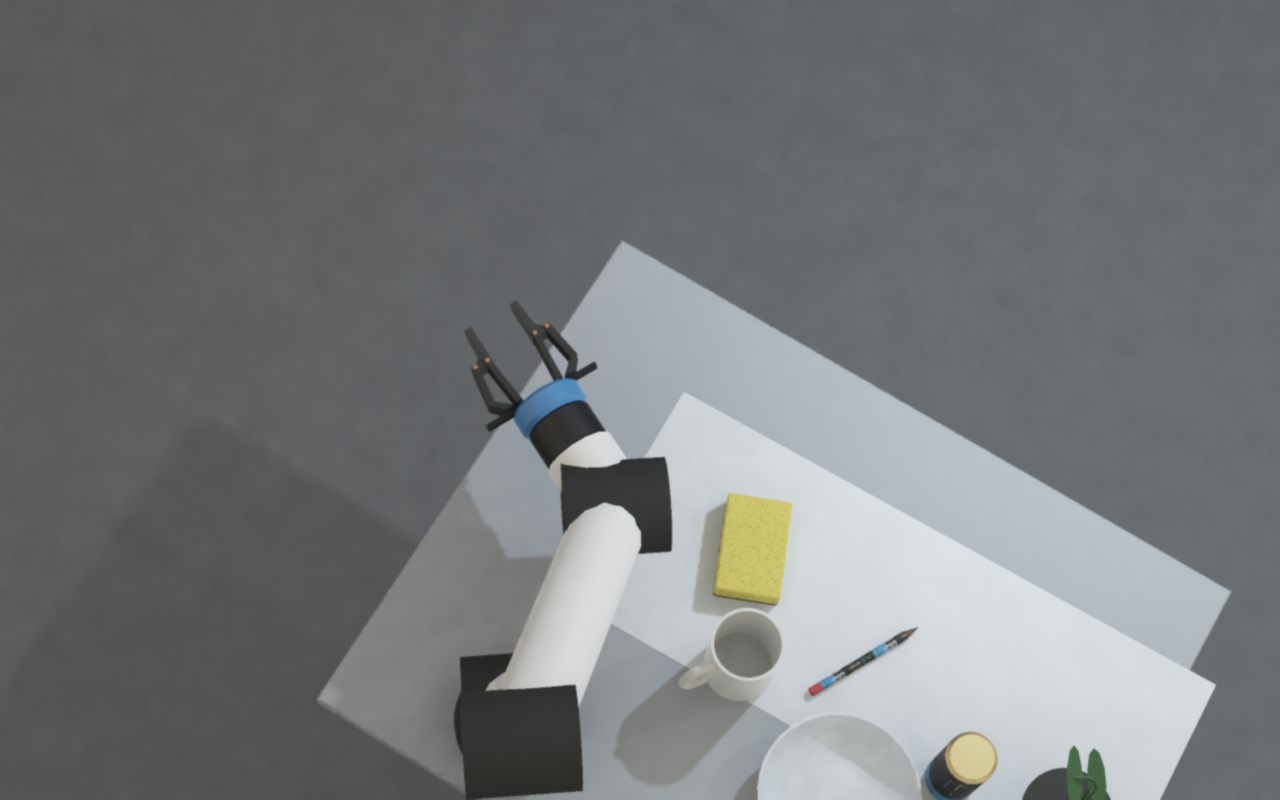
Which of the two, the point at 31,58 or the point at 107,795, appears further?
the point at 31,58

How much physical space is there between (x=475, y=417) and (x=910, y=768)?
1050mm

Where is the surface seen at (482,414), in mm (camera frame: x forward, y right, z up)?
(3219, -223, -21)

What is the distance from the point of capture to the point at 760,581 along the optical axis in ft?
8.012

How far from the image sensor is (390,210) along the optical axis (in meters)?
3.314

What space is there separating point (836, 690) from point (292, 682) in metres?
0.939

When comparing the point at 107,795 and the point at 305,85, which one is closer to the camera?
the point at 107,795

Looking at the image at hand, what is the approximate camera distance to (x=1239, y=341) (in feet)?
10.868

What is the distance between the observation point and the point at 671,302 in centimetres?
257.6

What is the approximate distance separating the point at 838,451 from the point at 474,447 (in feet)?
2.668

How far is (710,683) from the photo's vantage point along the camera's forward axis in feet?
7.955

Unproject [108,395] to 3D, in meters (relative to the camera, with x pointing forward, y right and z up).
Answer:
(3.201, -0.748, 0.006)

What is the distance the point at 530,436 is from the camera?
2367 millimetres

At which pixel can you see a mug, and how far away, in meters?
[740, 656], 2.442 meters

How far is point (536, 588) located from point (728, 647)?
21.7 centimetres

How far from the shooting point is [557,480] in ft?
7.702

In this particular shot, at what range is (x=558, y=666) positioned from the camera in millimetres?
2138

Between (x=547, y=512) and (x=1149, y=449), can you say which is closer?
(x=547, y=512)

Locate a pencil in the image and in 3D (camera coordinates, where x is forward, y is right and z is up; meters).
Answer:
(860, 662), at (2.440, 0.236, -0.282)
